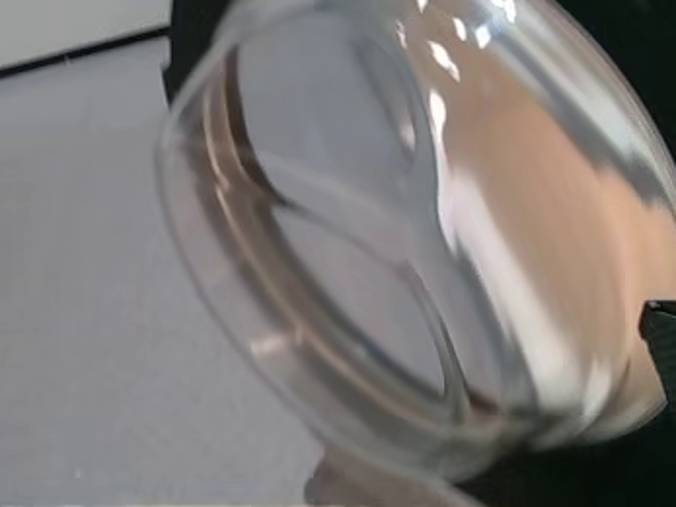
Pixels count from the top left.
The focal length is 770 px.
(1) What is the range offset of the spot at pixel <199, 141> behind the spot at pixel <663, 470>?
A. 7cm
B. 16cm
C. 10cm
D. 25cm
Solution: A. 7cm
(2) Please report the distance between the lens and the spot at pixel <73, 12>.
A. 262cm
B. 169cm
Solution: B. 169cm
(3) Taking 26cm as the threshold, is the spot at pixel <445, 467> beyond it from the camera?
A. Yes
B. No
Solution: A. Yes
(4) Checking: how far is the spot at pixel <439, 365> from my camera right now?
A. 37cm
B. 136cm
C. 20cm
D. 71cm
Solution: A. 37cm
